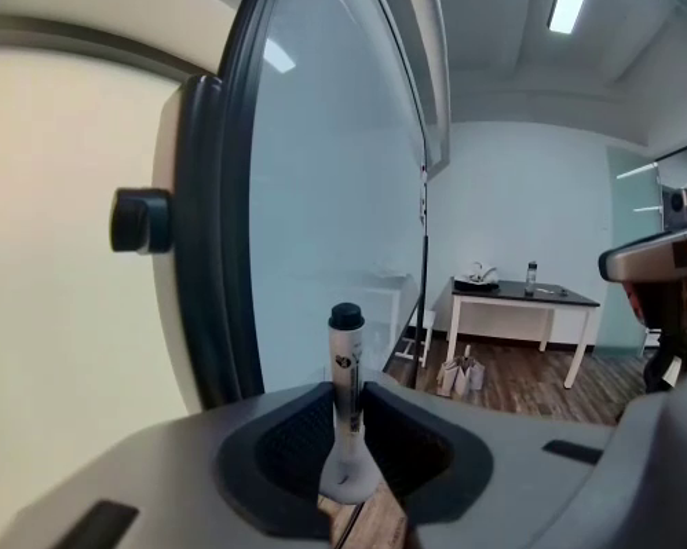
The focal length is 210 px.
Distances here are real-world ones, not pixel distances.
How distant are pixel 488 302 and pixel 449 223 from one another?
989 millimetres

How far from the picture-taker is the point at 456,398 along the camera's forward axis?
1.287 meters

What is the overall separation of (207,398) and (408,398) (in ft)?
0.286

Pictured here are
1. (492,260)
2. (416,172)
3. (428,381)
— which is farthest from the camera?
(492,260)

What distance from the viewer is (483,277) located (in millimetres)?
1701

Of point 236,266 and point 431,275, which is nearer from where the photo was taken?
point 236,266

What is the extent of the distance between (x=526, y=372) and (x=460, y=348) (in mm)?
693

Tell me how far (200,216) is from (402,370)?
1.890 m

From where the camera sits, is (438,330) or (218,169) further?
(438,330)

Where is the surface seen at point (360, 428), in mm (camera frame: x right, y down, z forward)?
(10, 90, 104)

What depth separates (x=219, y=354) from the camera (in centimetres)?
7.6

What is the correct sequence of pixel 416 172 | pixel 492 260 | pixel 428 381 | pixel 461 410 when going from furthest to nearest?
1. pixel 492 260
2. pixel 428 381
3. pixel 416 172
4. pixel 461 410

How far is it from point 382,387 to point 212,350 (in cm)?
8.0

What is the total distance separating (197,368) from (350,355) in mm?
68

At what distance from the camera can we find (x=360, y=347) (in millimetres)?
99

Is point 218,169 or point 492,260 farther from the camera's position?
point 492,260

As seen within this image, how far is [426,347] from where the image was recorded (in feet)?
5.539

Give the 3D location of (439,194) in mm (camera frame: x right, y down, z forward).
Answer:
(1023, -858, 2038)

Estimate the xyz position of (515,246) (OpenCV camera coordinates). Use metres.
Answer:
(1.726, -0.291, 1.740)

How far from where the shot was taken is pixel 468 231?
194.4 cm

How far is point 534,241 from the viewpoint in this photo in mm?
1638

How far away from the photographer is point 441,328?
85.39 inches

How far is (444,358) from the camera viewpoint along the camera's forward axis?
1816 mm
